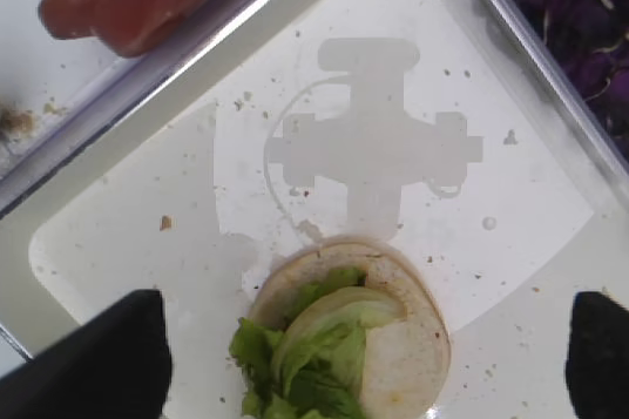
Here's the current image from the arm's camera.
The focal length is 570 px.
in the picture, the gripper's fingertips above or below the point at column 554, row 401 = Above
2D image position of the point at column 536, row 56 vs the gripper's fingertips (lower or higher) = Higher
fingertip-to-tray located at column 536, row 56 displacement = Right 56 millimeters, up 41 millimeters, forward 92 millimeters
